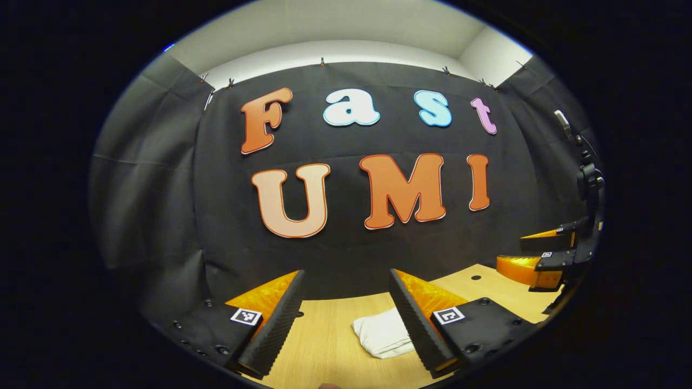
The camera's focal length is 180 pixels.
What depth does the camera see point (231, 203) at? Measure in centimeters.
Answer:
approximately 57.4 centimeters
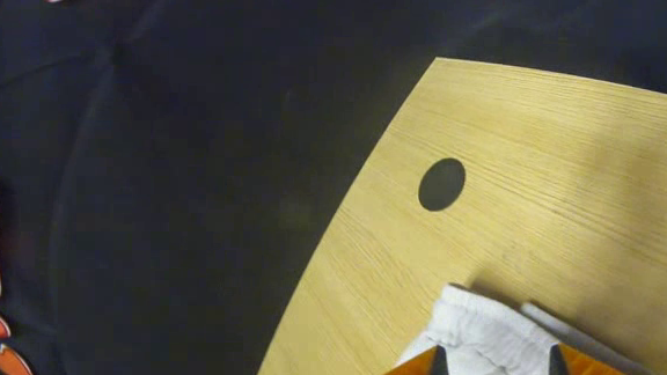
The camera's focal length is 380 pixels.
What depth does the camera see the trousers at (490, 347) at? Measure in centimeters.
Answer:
approximately 21.1 centimeters
